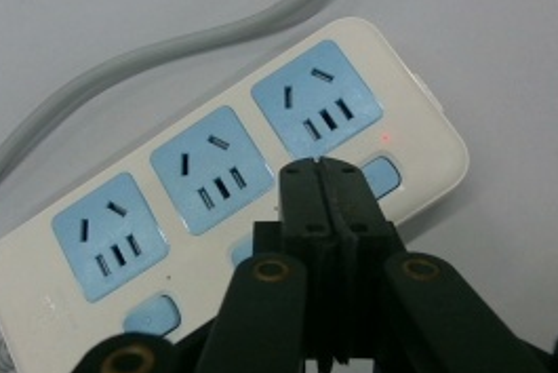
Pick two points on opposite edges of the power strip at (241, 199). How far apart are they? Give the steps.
True span: about 16.5 cm
Opposite edges: (10, 342), (424, 87)
Span in pixels = sqrt((424 - 10)^2 + (342 - 87)^2) = 486 px
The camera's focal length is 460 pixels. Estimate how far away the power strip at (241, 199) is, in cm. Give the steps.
Depth = focal length * true span / span in pixels = 460 * 16.5 / 486 = 15.6 cm
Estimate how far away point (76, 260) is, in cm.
15.7
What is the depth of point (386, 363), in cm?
7.4
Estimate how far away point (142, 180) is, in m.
0.16
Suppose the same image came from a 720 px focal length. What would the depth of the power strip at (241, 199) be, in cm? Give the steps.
Depth = focal length * true span / span in pixels = 720 * 16.5 / 486 = 24.4 cm
